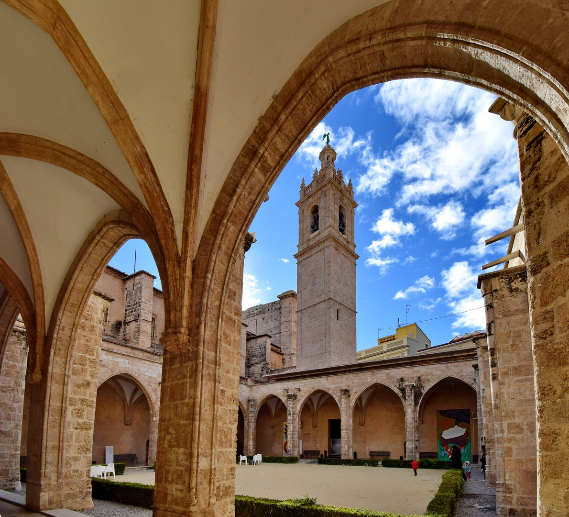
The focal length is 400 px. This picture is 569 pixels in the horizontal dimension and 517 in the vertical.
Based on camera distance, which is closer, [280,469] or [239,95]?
[239,95]

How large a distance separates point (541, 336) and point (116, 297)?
64.4 feet

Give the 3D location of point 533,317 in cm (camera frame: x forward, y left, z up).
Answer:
(218, -134, -32)

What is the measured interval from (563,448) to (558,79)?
175cm

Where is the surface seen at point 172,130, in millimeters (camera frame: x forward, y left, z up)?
(4688, 1293, 1482)

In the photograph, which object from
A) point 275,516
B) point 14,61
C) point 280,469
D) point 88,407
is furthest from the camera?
point 280,469

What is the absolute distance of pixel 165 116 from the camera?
4605 mm

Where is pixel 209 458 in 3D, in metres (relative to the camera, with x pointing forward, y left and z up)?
(4.19, 0.77, -2.07)

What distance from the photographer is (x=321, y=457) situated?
16.5 meters

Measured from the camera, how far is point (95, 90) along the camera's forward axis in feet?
13.9

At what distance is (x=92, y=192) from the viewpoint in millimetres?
6281

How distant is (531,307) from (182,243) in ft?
12.2

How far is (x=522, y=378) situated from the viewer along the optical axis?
566 centimetres

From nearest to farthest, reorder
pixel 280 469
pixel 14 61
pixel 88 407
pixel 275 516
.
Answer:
pixel 14 61, pixel 275 516, pixel 88 407, pixel 280 469

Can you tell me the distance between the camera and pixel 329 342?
69.9ft

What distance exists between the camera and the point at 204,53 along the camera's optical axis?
4035 mm

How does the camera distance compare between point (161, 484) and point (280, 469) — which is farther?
point (280, 469)

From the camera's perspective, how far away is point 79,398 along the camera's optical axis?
6914 mm

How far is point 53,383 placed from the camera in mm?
6684

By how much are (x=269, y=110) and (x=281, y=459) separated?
644 inches

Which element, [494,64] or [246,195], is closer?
[494,64]

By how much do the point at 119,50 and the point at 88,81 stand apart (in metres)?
0.45

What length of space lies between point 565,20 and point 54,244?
730cm
